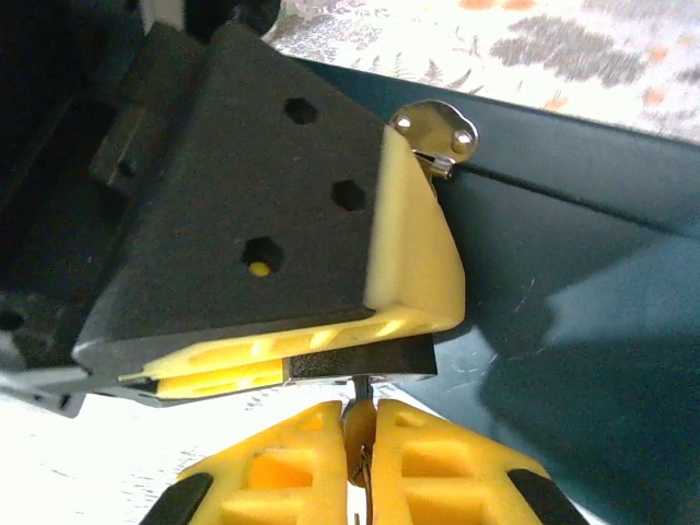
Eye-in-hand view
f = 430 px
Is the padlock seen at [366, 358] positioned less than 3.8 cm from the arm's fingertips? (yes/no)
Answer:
Yes
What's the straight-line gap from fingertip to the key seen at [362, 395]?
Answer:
11 mm
